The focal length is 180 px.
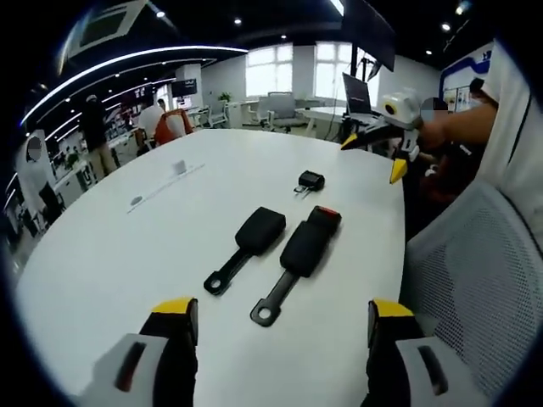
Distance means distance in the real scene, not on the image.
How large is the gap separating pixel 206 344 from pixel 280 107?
3086 mm

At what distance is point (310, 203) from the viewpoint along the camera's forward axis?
1.156 feet

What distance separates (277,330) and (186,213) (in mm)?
268

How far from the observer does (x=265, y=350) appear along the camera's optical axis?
149 millimetres

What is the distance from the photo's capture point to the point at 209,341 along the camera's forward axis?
149 mm

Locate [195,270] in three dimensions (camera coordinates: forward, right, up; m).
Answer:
(0.223, -0.117, -0.078)

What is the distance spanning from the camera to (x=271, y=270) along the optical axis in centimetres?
23.3

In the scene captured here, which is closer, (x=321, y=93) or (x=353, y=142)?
(x=353, y=142)

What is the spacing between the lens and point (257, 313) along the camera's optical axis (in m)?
0.181

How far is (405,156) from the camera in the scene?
0.874ft

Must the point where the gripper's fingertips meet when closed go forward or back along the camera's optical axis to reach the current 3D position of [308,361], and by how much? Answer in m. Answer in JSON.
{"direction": "forward", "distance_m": 0.024}

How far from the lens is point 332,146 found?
659 mm

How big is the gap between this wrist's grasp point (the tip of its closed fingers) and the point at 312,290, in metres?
0.108

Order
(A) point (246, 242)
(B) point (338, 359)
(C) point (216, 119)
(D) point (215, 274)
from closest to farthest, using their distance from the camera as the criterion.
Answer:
(B) point (338, 359)
(D) point (215, 274)
(A) point (246, 242)
(C) point (216, 119)

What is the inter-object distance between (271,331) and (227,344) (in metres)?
0.051

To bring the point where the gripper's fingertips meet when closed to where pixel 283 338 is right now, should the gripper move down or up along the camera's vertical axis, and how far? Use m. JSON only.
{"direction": "down", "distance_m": 0.075}

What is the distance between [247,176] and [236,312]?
327mm

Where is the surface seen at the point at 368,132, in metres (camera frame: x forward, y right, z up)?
(0.318, 0.187, 0.174)

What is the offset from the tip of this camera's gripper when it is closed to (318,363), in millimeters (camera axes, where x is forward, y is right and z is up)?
(22, 37, -95)

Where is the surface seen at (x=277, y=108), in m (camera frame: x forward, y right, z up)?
(2.579, -0.044, 1.734)

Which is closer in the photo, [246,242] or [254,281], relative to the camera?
[254,281]

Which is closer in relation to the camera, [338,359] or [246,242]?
[338,359]

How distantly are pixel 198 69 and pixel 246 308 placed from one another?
21.080 ft

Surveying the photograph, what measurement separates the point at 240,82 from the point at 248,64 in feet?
1.945

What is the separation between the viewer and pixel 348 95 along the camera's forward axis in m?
0.808

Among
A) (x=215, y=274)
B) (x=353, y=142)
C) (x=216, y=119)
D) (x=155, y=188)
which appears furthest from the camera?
(x=216, y=119)

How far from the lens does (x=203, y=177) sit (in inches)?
17.12
